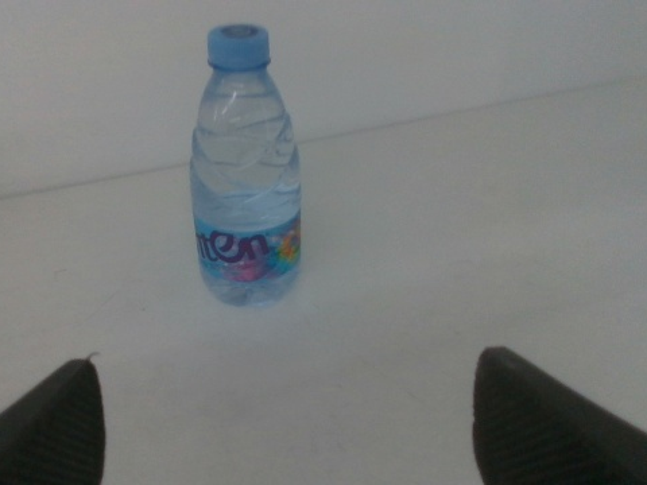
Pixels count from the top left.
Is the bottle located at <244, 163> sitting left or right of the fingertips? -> left
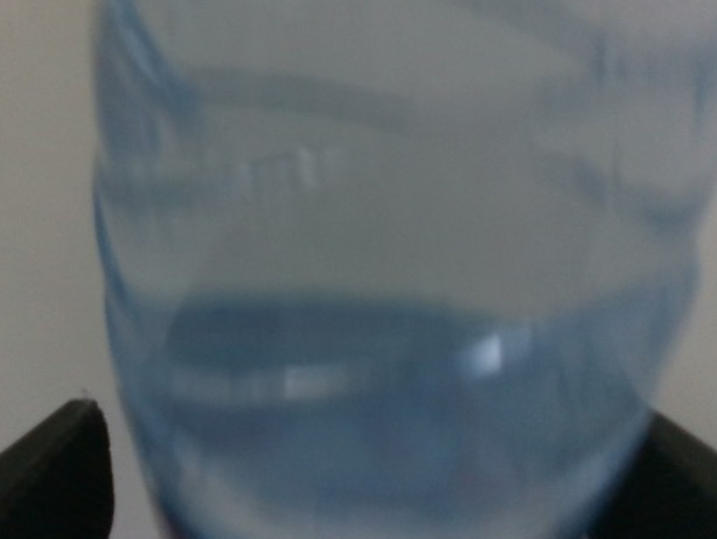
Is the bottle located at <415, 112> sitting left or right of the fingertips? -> right
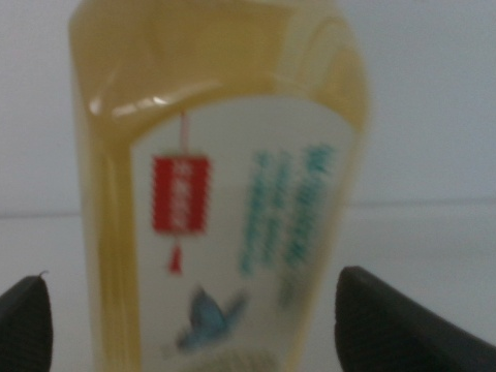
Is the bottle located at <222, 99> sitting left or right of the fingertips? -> right
